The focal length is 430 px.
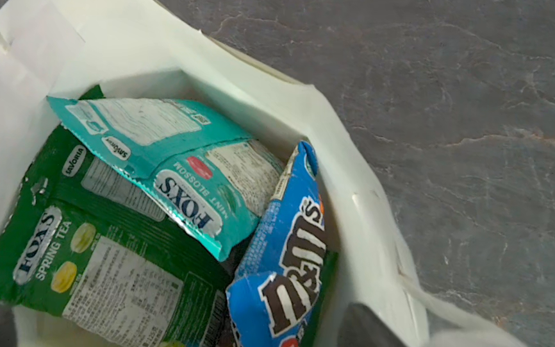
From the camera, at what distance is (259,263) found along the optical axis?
0.680ft

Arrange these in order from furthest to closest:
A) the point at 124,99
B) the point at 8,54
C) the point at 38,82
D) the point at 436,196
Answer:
the point at 436,196 → the point at 124,99 → the point at 38,82 → the point at 8,54

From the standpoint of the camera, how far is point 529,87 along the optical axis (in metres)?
0.446

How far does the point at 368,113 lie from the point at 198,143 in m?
0.253

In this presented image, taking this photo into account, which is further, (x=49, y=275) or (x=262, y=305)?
(x=49, y=275)

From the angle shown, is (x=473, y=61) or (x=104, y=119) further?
(x=473, y=61)

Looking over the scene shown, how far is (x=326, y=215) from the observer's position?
8.96 inches

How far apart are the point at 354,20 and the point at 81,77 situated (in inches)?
12.82

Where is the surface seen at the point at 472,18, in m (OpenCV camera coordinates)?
(0.185, -0.145, 0.463)

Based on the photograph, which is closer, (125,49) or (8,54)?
(8,54)

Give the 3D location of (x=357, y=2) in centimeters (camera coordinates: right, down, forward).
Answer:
(8.3, -17.2, 47.4)

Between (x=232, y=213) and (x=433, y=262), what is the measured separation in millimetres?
249

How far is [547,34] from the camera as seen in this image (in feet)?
1.496

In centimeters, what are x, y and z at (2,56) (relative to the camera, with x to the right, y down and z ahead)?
(-13.3, -5.1, 18.1)

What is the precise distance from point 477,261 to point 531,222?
5.3cm

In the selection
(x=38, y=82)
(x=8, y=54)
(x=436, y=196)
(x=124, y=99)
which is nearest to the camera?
(x=8, y=54)

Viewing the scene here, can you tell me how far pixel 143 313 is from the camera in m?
0.272

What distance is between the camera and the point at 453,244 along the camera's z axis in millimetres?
419

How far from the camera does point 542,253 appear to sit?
16.41 inches

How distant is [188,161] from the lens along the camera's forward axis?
0.221m

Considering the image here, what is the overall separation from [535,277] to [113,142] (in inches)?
13.78

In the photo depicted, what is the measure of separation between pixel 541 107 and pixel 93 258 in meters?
0.398

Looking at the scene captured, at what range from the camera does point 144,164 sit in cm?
20.9
